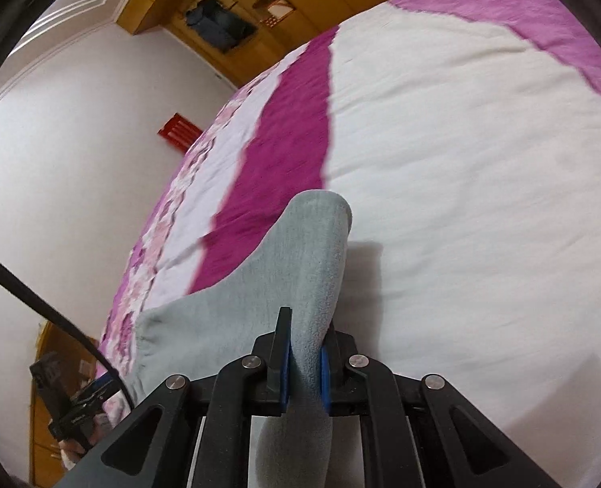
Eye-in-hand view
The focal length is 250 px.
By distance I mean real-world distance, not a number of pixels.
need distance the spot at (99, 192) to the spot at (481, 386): 209.5 cm
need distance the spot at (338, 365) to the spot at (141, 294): 48.5 cm
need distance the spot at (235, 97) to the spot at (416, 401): 140.9 cm
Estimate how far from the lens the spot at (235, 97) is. 112.6 cm
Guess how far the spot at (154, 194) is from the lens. 174.9 cm
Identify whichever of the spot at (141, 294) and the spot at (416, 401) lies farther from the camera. the spot at (141, 294)
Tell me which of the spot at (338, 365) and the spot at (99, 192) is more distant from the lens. the spot at (99, 192)
